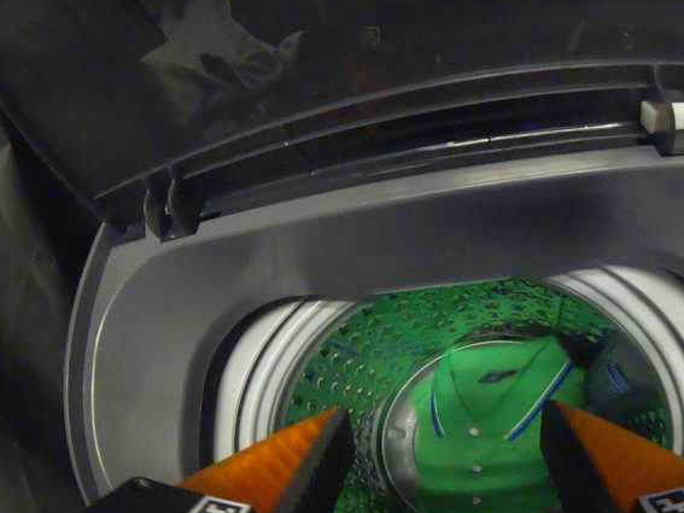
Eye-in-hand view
How far away does the surface at x=648, y=476 sit from the point where this was shot?
About 6.5 centimeters

How far away does the surface at x=251, y=503 sit from the point where this was shot?
About 8.5 centimeters

How far away does the surface at x=252, y=507 sit from the point where this was shot?
About 8.1 centimeters

How far away does the surface at x=281, y=478 sit from the point where this was shot?
About 10.1 centimeters

How far away does the surface at x=639, y=502 sit from the point where this was shot?
About 5.2 centimeters

How far away does the surface at x=266, y=452 sit from the point where this was shot?
About 12.0 centimeters

What's the depth to the surface at x=638, y=481?
About 6.5 centimeters

